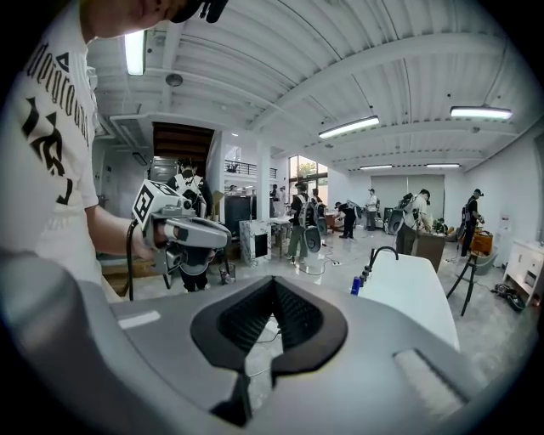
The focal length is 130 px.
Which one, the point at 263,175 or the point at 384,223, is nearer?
the point at 263,175

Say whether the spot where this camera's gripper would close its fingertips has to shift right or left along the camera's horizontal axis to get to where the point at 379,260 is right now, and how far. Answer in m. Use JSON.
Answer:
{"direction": "right", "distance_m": 1.228}

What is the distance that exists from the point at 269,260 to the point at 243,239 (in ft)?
2.257

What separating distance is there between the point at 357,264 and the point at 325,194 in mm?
3739

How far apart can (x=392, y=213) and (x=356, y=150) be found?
3073mm

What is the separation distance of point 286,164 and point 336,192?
2827 millimetres

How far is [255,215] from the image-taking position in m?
3.337

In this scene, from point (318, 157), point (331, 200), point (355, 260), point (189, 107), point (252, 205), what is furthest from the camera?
point (331, 200)

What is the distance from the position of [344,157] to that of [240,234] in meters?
4.626

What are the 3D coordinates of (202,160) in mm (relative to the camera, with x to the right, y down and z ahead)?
(-1924, -1459, 3006)

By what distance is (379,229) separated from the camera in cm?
501.8

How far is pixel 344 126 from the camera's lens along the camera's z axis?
6.177ft

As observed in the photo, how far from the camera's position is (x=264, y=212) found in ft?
9.636

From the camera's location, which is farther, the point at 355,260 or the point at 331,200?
the point at 331,200

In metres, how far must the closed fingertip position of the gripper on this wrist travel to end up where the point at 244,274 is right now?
2.188

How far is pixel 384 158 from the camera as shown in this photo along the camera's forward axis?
3616 mm

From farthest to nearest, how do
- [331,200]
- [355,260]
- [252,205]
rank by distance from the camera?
1. [331,200]
2. [252,205]
3. [355,260]

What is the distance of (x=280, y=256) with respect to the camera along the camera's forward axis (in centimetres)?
272.2

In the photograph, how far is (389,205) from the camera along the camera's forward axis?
4610 millimetres

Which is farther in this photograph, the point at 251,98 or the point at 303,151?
the point at 303,151

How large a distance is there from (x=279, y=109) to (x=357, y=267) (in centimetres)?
317.0

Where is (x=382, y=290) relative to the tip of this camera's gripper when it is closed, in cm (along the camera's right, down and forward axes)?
(84.2, 54.2, 61.5)

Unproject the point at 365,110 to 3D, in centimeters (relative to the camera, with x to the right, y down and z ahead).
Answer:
(171.2, -195.9, 169.4)

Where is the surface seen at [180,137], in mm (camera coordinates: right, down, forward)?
(-2130, -1756, 2243)

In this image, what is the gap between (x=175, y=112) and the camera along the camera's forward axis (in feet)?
5.002

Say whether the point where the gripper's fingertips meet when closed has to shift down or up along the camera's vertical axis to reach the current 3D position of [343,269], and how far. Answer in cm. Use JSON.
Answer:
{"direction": "down", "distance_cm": 97.2}

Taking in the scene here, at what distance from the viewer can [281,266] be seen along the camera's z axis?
234.7 cm
